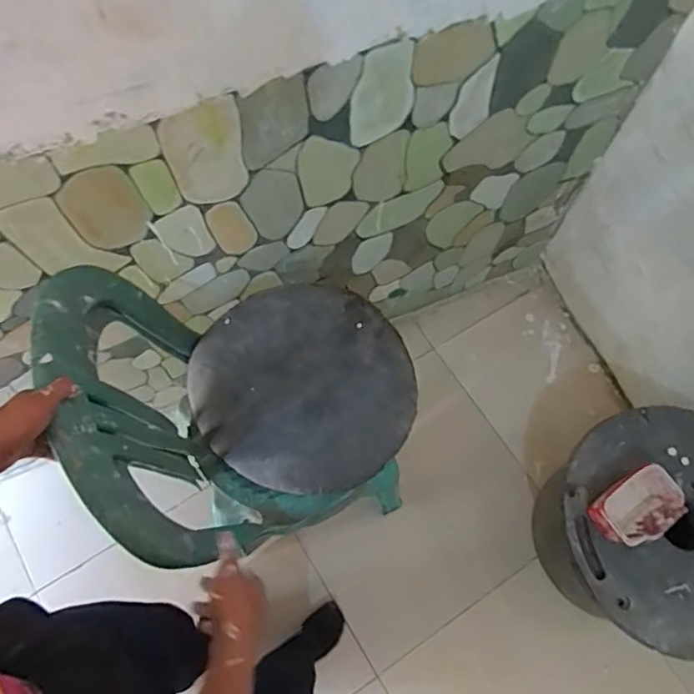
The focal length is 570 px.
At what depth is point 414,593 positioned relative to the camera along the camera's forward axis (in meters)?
1.43

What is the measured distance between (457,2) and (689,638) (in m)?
1.17

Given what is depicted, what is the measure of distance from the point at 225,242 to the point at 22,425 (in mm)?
542

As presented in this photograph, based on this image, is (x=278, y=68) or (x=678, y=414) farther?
(x=678, y=414)

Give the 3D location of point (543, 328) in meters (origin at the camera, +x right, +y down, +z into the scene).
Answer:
(0.595, -0.057, 1.741)

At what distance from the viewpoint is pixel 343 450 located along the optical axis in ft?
3.16

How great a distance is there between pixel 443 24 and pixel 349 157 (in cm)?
25.2

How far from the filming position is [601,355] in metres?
1.67

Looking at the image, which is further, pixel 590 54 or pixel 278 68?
pixel 590 54

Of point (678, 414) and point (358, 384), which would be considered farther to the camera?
point (678, 414)

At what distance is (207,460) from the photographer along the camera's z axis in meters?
1.05

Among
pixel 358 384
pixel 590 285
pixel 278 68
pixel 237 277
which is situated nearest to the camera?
pixel 278 68

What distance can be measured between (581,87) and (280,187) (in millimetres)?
611

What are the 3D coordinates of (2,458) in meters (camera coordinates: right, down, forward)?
(-0.349, 0.113, 0.582)

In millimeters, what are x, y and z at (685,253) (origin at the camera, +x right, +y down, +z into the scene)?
(771, -212, 1309)

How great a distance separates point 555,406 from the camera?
63.10 inches

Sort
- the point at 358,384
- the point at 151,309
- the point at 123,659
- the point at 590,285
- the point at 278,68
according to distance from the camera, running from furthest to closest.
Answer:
the point at 590,285, the point at 358,384, the point at 151,309, the point at 278,68, the point at 123,659

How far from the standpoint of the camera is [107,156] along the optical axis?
0.76 metres

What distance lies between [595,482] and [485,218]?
65.6 cm

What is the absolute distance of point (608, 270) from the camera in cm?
154.9

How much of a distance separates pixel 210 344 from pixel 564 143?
2.859 ft

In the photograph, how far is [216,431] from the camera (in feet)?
3.29

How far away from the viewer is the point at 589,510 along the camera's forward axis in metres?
1.16
